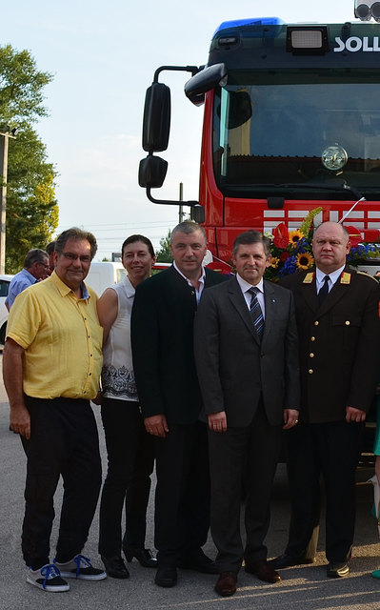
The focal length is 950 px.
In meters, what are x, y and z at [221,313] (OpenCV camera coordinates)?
(0.16, 0.04, 4.94)

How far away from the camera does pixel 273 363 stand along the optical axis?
4.96 metres

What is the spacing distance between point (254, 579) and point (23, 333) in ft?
5.90

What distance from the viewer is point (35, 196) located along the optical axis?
133ft

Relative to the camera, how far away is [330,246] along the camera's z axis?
514 cm

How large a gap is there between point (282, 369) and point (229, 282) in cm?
54

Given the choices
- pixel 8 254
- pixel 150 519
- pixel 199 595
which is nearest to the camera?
pixel 199 595

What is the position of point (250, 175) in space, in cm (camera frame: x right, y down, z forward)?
(46, -98, 722)

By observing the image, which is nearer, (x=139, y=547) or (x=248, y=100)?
(x=139, y=547)

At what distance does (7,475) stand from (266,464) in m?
3.16

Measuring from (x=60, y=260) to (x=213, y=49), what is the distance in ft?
10.1

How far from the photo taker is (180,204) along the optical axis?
7672 mm

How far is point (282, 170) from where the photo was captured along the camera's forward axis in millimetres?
7180

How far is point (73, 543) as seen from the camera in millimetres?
5055

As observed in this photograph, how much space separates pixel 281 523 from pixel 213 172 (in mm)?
2757

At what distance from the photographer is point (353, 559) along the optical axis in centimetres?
544

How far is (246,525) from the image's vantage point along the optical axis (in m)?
5.16

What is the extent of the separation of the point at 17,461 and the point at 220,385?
3.69 m

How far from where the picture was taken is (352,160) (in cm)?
716

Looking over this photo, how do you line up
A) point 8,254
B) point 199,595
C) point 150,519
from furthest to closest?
point 8,254 → point 150,519 → point 199,595

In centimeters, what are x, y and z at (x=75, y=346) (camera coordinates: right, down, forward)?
(-60, 22, 498)

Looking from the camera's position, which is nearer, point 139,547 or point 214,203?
point 139,547
